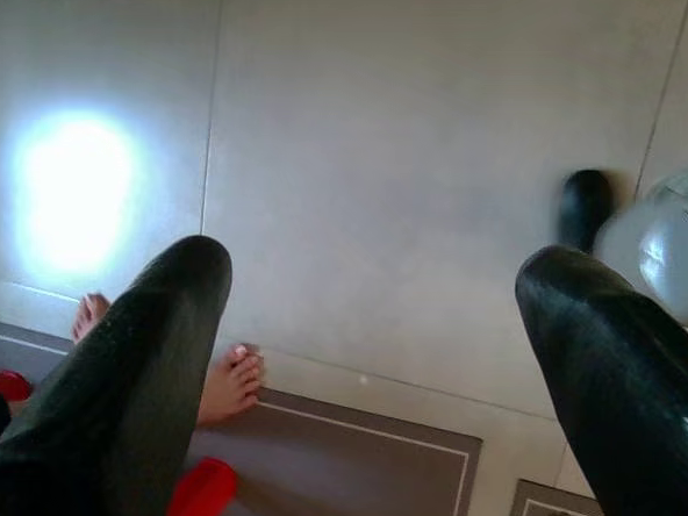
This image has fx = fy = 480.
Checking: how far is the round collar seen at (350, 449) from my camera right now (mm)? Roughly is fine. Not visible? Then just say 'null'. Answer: null
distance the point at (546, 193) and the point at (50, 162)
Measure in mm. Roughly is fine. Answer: 717 mm.
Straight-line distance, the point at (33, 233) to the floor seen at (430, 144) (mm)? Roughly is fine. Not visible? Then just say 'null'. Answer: 637 mm.
